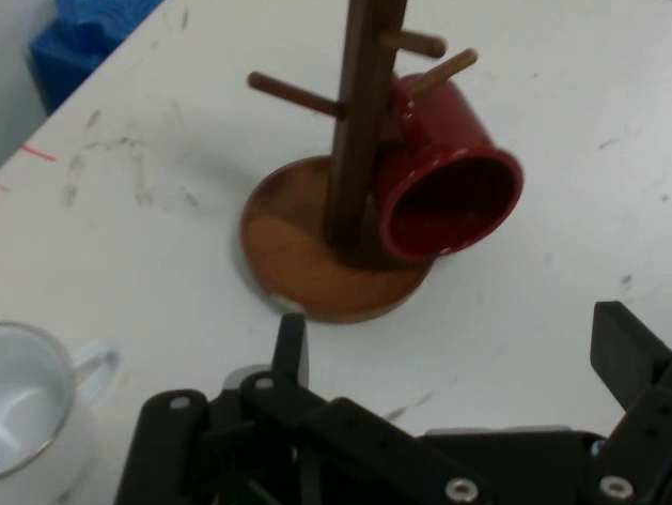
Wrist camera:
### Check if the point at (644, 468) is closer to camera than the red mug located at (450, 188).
yes

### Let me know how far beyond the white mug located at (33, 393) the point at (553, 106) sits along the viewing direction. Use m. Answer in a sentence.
Seen from the camera, the point at (553, 106) lies further off than the white mug located at (33, 393) by about 0.221 m.

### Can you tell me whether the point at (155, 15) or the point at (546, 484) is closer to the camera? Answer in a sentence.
Out of the point at (155, 15) and the point at (546, 484), closest to the camera is the point at (546, 484).

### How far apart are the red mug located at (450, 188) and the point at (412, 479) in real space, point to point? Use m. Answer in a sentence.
The distance separating the red mug located at (450, 188) and the point at (412, 479) is roughly 0.376 m.

